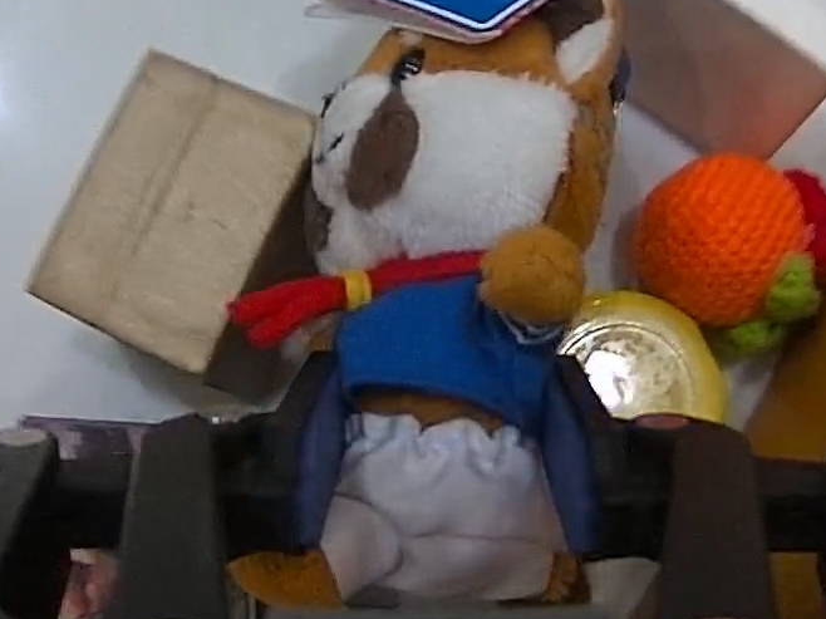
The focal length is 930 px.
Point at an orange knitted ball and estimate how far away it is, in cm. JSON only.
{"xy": [716, 234], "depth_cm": 20.3}
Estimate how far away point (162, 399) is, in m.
0.21
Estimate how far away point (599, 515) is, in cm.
9.4
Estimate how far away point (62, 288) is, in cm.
16.3
